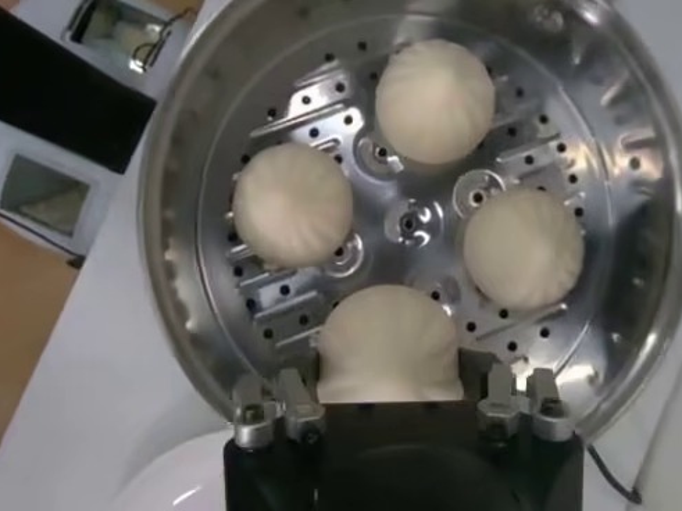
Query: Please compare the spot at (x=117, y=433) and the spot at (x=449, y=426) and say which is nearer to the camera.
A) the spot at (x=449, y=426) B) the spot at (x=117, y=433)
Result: A) the spot at (x=449, y=426)
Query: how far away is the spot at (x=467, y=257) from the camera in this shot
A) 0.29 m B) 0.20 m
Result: A) 0.29 m
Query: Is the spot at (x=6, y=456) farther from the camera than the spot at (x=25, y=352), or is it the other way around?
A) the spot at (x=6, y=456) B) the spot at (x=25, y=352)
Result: B) the spot at (x=25, y=352)
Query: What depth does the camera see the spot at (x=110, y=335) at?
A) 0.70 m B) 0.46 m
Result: B) 0.46 m
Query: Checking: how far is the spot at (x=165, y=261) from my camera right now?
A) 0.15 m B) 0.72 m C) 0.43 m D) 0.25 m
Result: D) 0.25 m
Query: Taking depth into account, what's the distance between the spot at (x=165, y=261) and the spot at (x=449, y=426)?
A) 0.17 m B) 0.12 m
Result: A) 0.17 m
